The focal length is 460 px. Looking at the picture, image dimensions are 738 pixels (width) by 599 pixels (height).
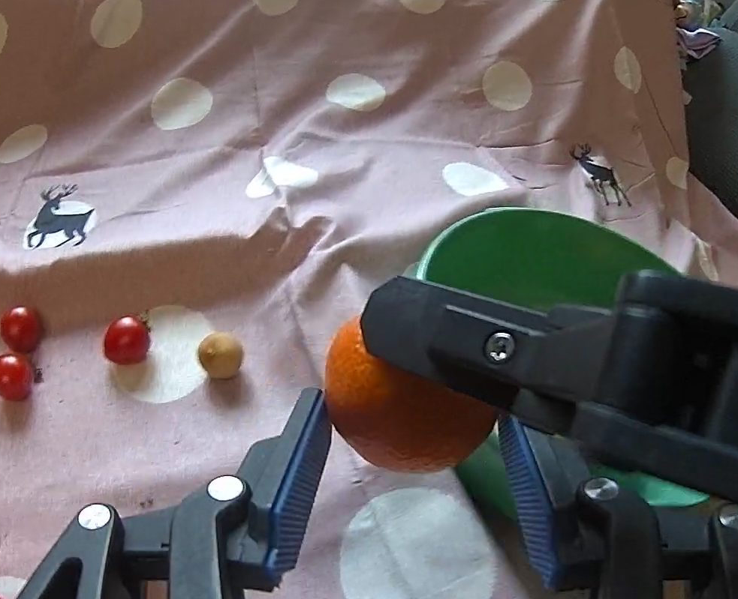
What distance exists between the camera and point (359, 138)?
1.498 ft

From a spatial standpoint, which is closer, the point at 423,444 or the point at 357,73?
the point at 423,444

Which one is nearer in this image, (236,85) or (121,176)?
(121,176)

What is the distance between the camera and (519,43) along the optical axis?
515 mm

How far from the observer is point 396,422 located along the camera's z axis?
100mm

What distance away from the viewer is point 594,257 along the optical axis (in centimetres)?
28.1

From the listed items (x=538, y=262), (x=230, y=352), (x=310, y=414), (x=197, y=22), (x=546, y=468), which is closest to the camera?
(x=546, y=468)

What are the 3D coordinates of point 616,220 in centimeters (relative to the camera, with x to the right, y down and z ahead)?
(27.9, -9.0, 46.5)

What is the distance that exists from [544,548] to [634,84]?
0.648m

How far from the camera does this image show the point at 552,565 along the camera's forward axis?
6.4 cm

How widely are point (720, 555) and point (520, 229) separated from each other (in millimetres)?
245

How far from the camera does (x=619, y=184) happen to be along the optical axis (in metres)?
0.506

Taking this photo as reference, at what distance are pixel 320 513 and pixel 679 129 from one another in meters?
0.699

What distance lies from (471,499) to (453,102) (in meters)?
0.471

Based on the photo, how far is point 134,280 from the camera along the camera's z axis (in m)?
0.268

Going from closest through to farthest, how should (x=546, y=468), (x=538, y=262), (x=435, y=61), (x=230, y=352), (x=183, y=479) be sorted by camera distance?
(x=546, y=468) → (x=183, y=479) → (x=230, y=352) → (x=538, y=262) → (x=435, y=61)

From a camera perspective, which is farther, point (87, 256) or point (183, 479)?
point (87, 256)

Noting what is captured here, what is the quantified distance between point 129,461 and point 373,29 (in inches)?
20.98

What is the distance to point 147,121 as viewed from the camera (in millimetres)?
402

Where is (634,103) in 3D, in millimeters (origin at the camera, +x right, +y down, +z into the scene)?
(353, -268, 508)

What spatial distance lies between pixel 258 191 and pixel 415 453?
294mm

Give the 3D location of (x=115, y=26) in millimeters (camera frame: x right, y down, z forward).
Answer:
(-306, -309, 407)

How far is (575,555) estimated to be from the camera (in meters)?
0.063
